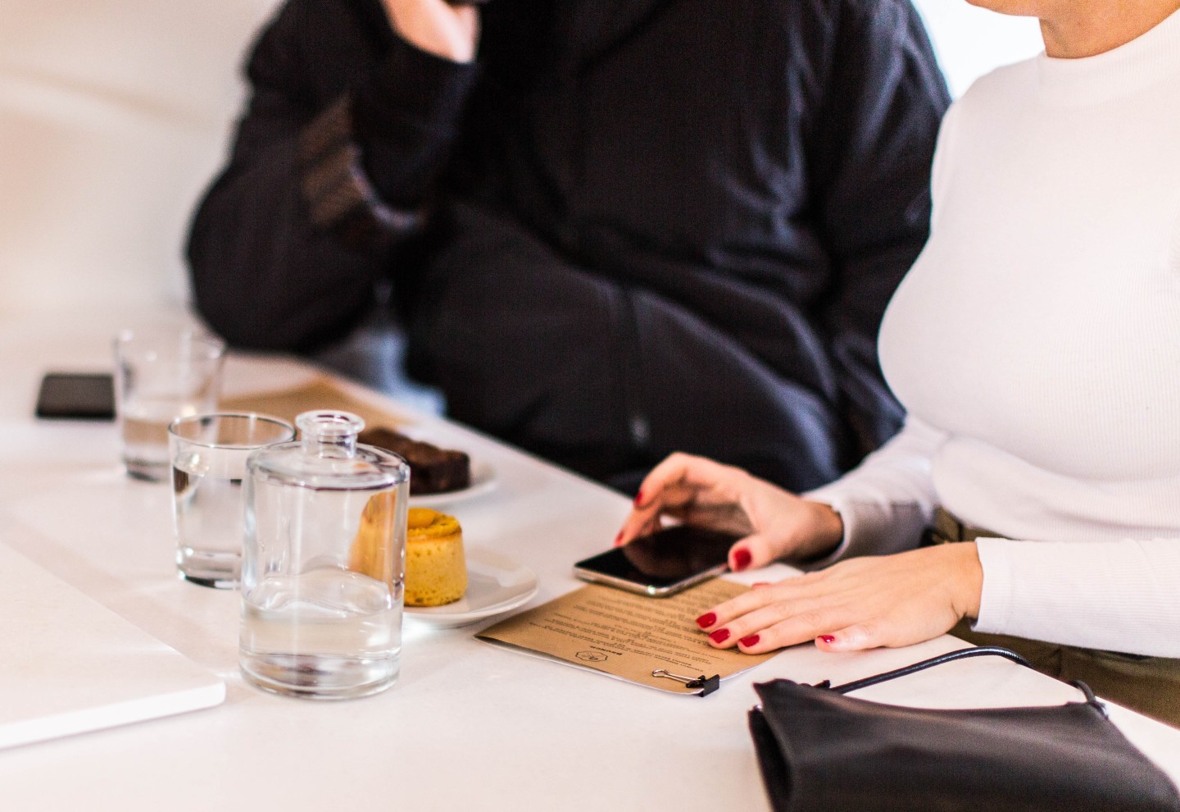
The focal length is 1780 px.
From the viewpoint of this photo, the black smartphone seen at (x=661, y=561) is 1.2 m away.
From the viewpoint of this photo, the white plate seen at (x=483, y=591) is 1.1 m away.
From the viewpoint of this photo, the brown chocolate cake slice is 1.3 m away.
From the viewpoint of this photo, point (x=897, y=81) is 1.4 m away.
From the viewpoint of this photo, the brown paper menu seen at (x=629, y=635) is 1.1 m away.
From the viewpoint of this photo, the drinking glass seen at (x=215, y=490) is 1.1 m away.
